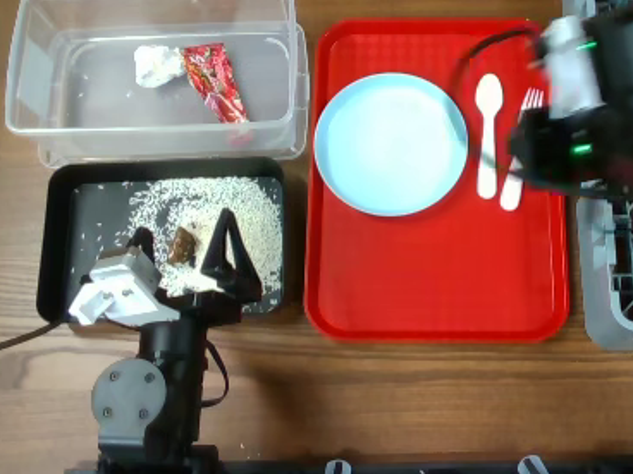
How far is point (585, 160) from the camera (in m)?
0.60
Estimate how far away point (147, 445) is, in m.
0.58
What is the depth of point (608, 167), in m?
0.58
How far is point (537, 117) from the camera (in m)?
0.63
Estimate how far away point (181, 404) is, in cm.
62.8
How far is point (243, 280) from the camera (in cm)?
69.9
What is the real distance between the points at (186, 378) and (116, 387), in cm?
9.0
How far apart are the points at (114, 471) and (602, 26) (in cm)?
51.6
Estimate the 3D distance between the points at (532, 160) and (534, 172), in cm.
1.0
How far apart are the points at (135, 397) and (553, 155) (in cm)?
37.4
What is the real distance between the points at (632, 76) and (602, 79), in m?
0.03
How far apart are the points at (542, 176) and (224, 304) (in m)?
0.31
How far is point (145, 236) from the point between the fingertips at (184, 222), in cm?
4.7
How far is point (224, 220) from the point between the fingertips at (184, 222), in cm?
5.6
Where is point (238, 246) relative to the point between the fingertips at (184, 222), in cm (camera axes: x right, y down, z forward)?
5.6, 2.2, -2.2
